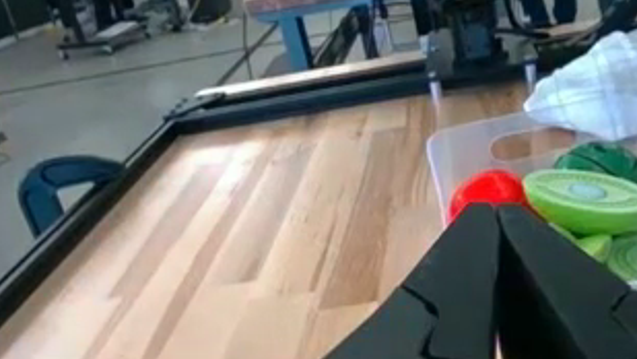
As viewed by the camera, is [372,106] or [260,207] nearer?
[260,207]

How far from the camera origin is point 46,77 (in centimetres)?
552.4

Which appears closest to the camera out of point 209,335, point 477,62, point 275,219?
point 209,335

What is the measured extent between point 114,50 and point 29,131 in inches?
50.10

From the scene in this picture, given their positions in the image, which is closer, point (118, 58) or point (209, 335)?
point (209, 335)

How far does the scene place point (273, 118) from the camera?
0.803 meters

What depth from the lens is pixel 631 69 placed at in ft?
1.785

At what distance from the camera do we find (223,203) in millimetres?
618

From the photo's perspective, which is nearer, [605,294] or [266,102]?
[605,294]

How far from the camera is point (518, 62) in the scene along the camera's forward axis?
2.329 feet

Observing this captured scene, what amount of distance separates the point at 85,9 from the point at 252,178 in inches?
214.47

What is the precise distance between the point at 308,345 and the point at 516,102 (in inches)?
14.47

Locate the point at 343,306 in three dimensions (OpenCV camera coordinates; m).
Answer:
(0.017, 0.078, 0.429)

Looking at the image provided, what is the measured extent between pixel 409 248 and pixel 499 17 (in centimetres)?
37.2

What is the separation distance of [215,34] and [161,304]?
5004mm

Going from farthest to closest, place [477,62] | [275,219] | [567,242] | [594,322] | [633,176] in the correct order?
[477,62]
[275,219]
[633,176]
[567,242]
[594,322]

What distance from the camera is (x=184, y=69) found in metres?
4.967

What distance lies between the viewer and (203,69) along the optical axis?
4747 mm

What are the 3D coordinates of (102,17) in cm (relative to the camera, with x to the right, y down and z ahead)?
(-165.0, -127.2, 548.8)

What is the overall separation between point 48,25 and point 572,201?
615.9cm

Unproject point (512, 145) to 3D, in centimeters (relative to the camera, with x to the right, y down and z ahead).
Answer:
(17.0, -2.9, 56.7)

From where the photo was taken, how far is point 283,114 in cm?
80.0

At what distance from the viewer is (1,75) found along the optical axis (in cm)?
556.2
